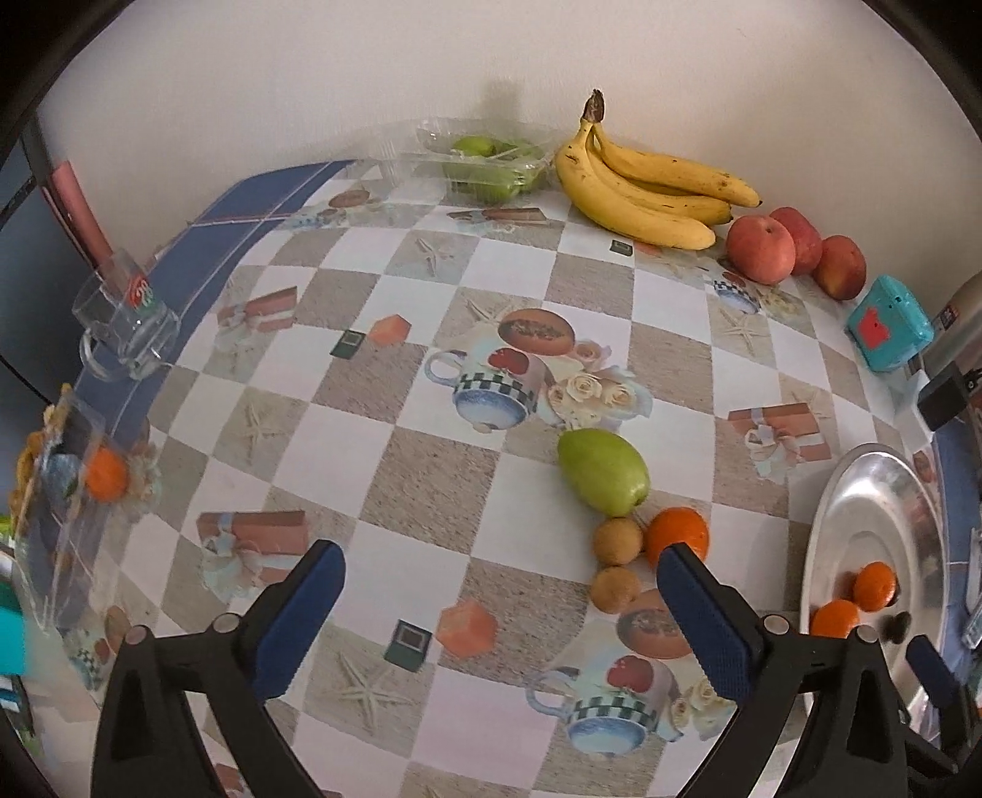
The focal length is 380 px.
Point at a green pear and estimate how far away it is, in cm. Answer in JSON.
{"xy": [605, 469], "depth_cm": 17.5}
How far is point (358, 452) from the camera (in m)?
0.216
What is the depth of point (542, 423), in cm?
22.3
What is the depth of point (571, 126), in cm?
32.4
